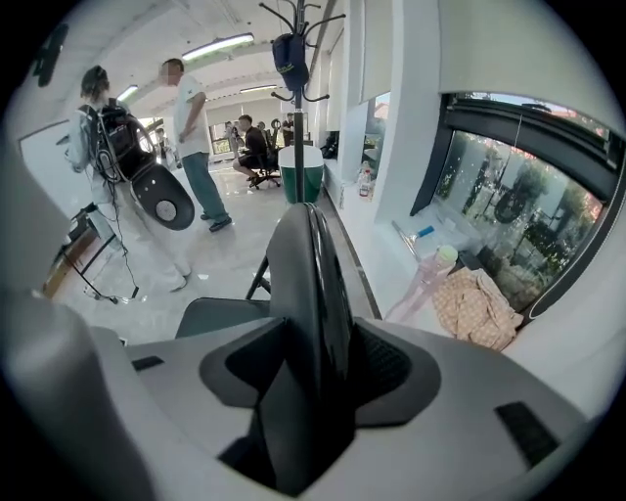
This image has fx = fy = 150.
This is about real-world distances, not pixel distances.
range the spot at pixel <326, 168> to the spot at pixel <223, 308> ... 2.21 m
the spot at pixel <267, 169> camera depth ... 2.40 m
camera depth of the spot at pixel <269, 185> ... 2.54 m
